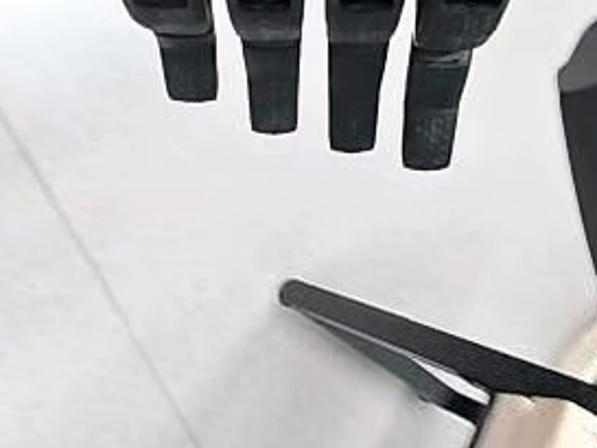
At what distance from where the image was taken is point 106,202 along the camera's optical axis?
0.619m

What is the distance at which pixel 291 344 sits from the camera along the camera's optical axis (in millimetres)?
747

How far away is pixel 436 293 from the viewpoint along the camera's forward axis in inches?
33.91

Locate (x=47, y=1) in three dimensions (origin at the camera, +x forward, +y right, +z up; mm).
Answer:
(569, -219, 195)

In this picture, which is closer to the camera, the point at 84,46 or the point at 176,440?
the point at 84,46

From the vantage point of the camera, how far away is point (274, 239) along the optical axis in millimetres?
722

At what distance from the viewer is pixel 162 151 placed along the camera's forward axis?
2.106ft

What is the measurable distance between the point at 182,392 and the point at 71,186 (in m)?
0.238

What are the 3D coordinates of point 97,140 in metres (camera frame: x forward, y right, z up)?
(0.607, -0.185, 0.078)

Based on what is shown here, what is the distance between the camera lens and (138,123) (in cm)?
62.6

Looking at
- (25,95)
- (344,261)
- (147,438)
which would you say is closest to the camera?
(25,95)

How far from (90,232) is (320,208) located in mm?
258

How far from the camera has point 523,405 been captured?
16.48 inches

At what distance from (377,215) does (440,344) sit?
268 millimetres

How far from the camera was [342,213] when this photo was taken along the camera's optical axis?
76.6 cm

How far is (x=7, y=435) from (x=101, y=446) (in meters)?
0.088

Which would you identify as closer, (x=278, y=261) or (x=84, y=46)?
(x=84, y=46)

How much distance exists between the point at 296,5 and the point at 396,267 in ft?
2.333

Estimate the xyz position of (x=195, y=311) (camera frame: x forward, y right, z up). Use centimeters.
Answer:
(68.1, -10.5, -8.8)

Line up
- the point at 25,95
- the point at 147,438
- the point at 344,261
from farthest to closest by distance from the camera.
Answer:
the point at 344,261 → the point at 147,438 → the point at 25,95

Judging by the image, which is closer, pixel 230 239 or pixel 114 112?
pixel 114 112

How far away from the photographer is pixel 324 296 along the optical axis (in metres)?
0.700

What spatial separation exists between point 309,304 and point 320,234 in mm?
93
